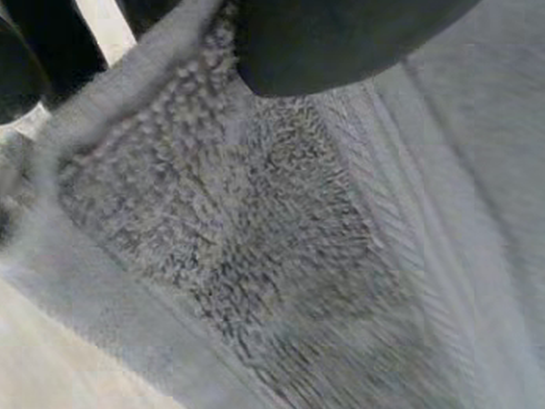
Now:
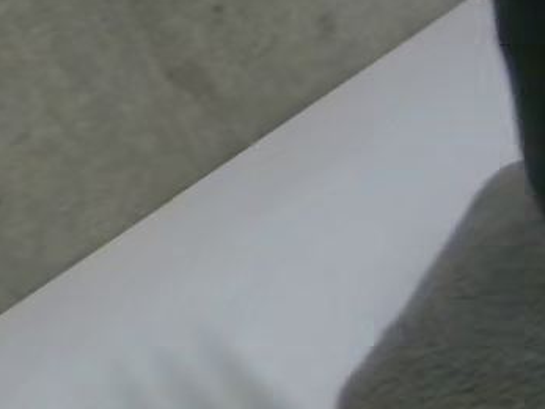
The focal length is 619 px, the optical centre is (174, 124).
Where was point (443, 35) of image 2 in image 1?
out of view
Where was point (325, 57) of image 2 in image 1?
out of view
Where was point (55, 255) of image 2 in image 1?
out of view
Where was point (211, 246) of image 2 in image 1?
out of view
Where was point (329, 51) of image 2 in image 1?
out of view
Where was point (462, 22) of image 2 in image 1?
out of view
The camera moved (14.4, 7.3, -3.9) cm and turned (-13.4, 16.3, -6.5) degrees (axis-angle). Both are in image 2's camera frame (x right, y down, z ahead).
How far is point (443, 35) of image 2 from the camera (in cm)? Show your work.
Match in image 1: out of view, so can't triangulate
Estimated depth ≈ 71.3 cm
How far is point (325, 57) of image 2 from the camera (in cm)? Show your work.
Match in image 1: out of view, so can't triangulate
Estimated depth ≈ 73.3 cm
